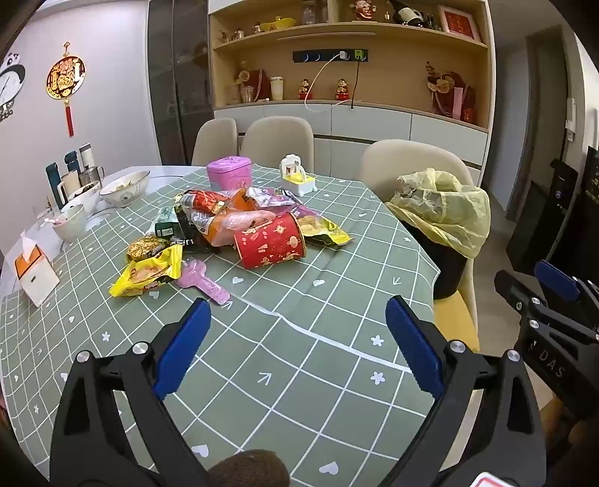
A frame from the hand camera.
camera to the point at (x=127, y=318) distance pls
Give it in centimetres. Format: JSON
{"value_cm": 23.2}
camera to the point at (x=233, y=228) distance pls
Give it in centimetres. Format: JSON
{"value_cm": 31.8}
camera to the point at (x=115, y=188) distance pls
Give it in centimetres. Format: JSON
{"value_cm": 55.1}
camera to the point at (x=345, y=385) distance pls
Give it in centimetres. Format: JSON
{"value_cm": 18.0}
